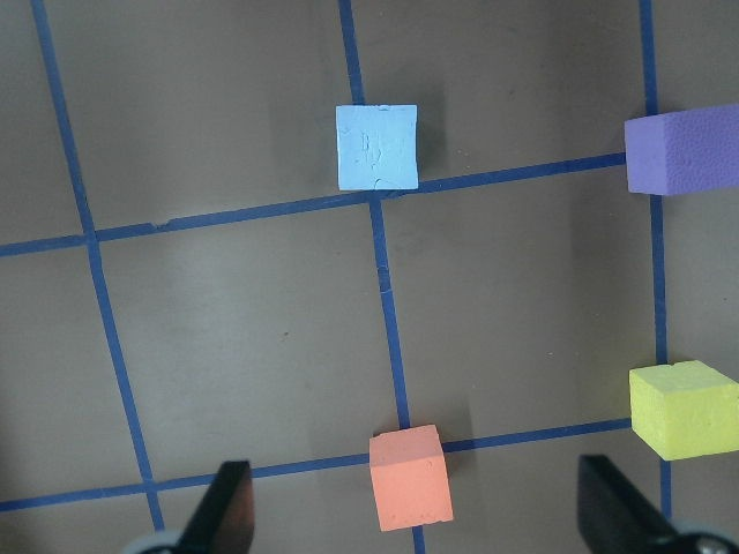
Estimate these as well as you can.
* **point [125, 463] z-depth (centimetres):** 50
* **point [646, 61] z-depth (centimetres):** 43
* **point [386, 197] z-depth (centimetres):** 45
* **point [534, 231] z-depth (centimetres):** 46
